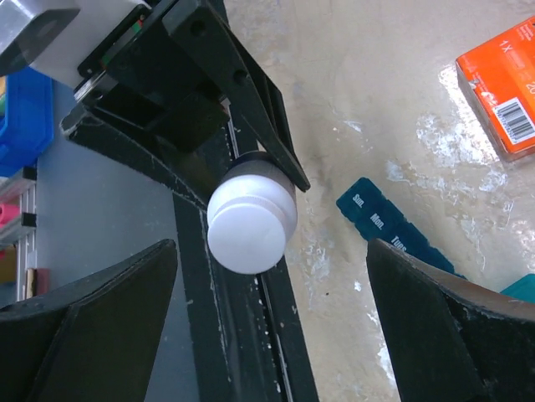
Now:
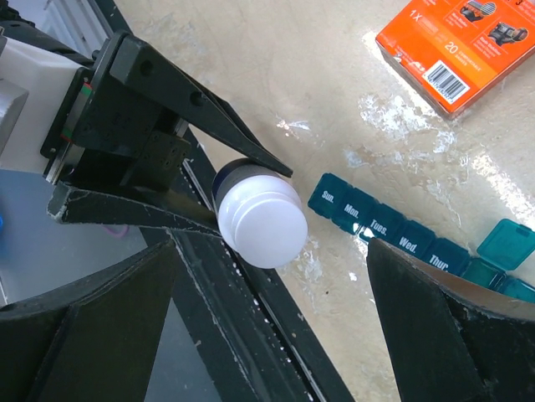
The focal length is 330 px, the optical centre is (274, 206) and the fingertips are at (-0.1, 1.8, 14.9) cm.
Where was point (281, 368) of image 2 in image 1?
[259, 351]
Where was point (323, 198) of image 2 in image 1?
[352, 201]
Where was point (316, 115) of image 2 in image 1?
[372, 120]
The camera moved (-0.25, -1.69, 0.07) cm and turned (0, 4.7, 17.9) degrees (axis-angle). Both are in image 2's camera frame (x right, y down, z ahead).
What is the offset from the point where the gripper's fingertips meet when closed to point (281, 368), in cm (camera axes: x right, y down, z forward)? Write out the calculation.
Match in image 1: (259, 351)
Lens distortion: small, but the parallax is too slight for a reliable depth
Depth by eye ~ 36.0 cm
Right of the camera ~ 0.8 cm
Down from the camera ~ 17.9 cm
Offset = (right, down, depth) - fingertips = (0.8, 17.9, 36.0) - (-0.1, 1.8, 14.9) = (0.9, 16.1, 21.1) cm
Between the fingers? no
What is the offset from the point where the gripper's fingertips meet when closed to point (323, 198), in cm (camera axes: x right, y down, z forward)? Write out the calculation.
Match in image 1: (352, 201)
Lens distortion: small, but the parallax is too slight for a reliable depth
Depth by eye ~ 31.7 cm
Right of the camera = (x - centre x) * depth / focal length = (323 - 274) * 31.7 / 330 = 4.7 cm
Down from the camera = (y - centre y) * depth / focal length = (198 - 206) * 31.7 / 330 = -0.8 cm
Offset = (right, down, depth) - fingertips = (4.7, -0.8, 31.7) - (-0.1, 1.8, 14.9) = (4.8, -2.6, 16.8) cm
Between the fingers? no
